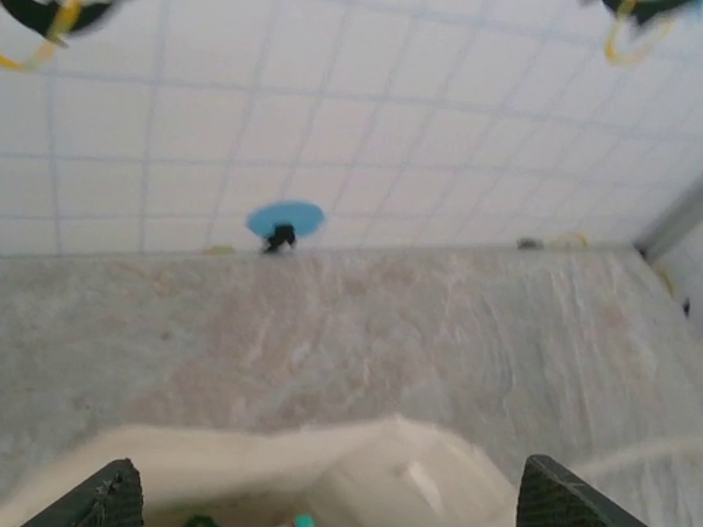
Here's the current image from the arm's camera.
Is point (159, 36) nearer the camera than point (627, 143), or is it the reverse? Point (159, 36) is the nearer one.
Is point (662, 431) nearer the camera than point (132, 16), or is it the reverse? Point (132, 16) is the nearer one.
Is point (647, 317) nearer the camera than point (106, 225), or is it the reverse? Point (106, 225) is the nearer one.
Next, the distance between point (662, 431) and point (627, 143). They're about 35 cm apart.
Find the depth of point (447, 79). Its depth is about 55 cm.
